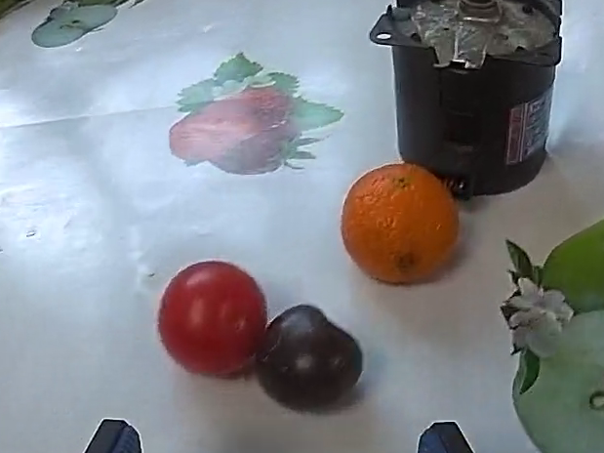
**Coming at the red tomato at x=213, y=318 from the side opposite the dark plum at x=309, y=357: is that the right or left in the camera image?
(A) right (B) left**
(B) left

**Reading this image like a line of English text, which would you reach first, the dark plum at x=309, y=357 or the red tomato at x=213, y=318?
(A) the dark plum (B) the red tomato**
(B) the red tomato

